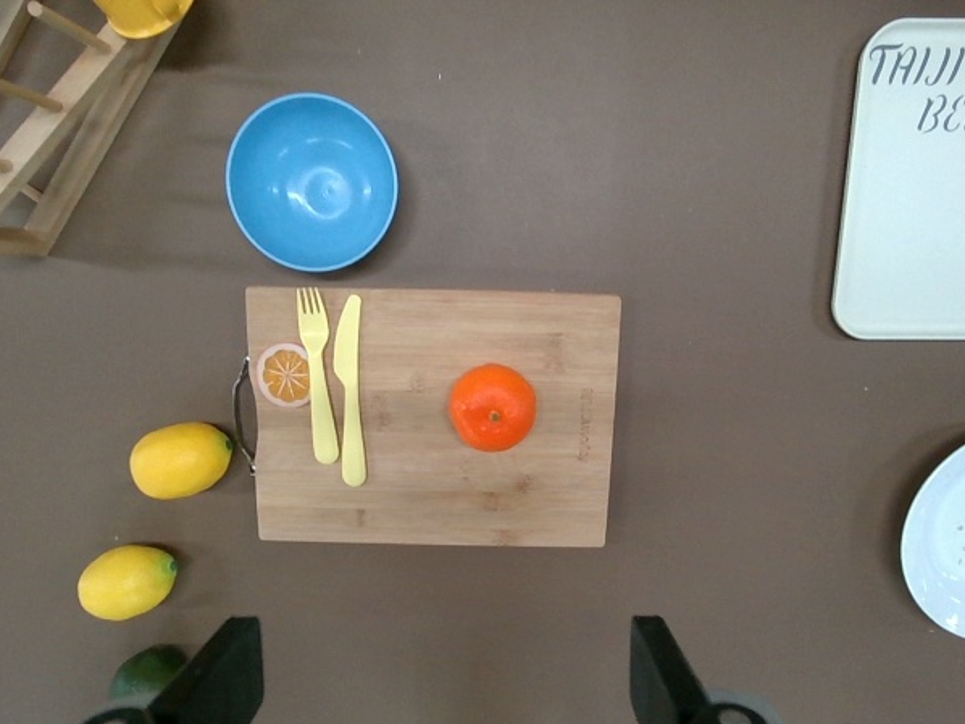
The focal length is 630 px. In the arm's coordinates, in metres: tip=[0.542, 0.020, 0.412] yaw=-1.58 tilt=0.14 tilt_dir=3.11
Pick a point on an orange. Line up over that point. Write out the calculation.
Orange: pixel (491, 407)
Where the gripper would land: (476, 359)
Gap right in the image ~ 0.012 m
Gap up in the image ~ -0.030 m
Image right, in the arm's axes = (cos(yaw), sin(yaw)) = (cos(-1.58), sin(-1.58)) = (-0.009, -1.000)
Image up, in the arm's axes = (-sin(yaw), cos(yaw)) = (1.000, -0.009)
Move = gap right * image right + gap up * image up = 0.012 * (-0.009, -1.000) + (-0.030) * (1.000, -0.009) = (-0.030, -0.012) m
New position = tip + move = (0.542, 0.020) + (-0.030, -0.012) = (0.512, 0.008) m
Distance to move = sqrt((-0.030)**2 + (-0.012)**2) = 0.032 m
Lined up to begin with (within 0.02 m)? 0.032 >= 0.02, so no
